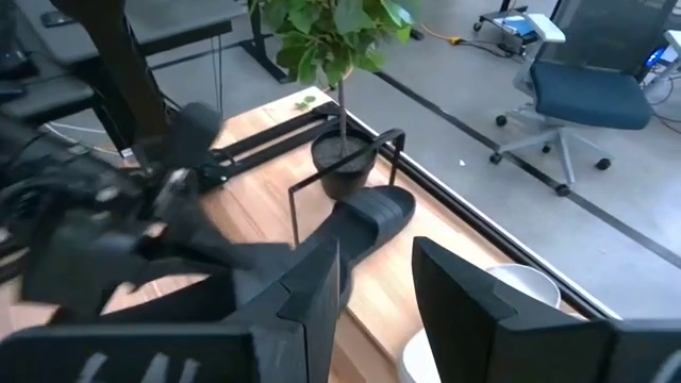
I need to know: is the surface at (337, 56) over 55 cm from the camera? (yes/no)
No
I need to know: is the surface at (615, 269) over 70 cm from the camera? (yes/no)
Yes
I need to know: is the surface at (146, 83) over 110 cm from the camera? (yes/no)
No
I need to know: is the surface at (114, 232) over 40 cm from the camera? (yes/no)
No
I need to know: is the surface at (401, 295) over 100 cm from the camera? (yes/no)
No
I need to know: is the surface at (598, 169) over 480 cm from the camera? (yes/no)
No
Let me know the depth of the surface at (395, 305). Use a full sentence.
The distance from the camera to the surface at (395, 305) is 48.4 cm.
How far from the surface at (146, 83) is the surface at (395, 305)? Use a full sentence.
The direct distance between the surface at (395, 305) and the surface at (146, 83) works out to 46.3 cm.
